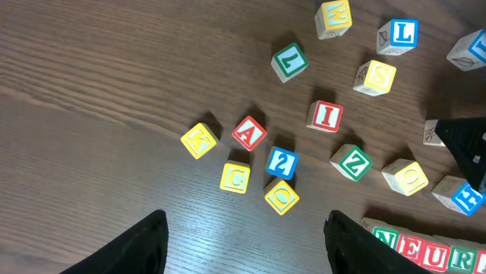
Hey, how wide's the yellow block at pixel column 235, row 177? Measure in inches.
I'd estimate 1.1 in.
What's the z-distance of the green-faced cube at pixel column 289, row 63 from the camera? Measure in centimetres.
It's roughly 27.4 cm from the lens.
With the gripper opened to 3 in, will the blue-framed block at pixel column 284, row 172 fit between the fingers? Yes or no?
yes
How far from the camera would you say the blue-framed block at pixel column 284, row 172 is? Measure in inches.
Approximately 10.9 in.
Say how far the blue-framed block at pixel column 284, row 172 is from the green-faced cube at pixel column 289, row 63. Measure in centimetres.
My estimate is 12.1 cm.
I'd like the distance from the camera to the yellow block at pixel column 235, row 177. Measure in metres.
0.277 m, roughly.
